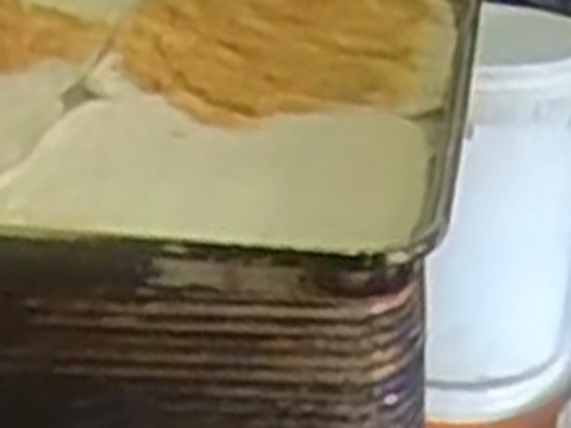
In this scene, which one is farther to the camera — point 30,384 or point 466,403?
point 466,403

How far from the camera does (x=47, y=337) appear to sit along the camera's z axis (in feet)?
2.275

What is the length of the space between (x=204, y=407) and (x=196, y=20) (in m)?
0.252

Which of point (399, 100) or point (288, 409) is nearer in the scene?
point (288, 409)

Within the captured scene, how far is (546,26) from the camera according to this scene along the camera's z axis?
1419 millimetres

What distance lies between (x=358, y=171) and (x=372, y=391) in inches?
4.17

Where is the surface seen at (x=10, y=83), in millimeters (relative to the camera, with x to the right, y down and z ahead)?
(-146, -70, 775)

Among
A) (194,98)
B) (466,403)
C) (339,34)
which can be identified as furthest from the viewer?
(466,403)

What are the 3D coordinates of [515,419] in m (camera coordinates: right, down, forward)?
(0.255, 0.228, 1.651)

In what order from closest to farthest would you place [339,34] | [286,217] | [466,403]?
[286,217]
[339,34]
[466,403]

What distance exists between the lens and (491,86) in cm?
150.9

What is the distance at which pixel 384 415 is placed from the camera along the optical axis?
71.8cm

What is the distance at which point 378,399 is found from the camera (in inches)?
28.02

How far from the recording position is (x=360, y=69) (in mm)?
818

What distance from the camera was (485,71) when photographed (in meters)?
1.472

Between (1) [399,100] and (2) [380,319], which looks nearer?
(2) [380,319]

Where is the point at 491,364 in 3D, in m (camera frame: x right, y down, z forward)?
(0.300, 0.219, 2.165)

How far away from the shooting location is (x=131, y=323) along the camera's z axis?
68.7 cm

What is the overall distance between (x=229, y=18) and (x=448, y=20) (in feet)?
0.438

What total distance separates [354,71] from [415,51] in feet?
0.118

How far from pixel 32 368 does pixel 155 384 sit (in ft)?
0.197

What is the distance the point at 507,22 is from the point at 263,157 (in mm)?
720

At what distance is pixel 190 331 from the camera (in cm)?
68.8
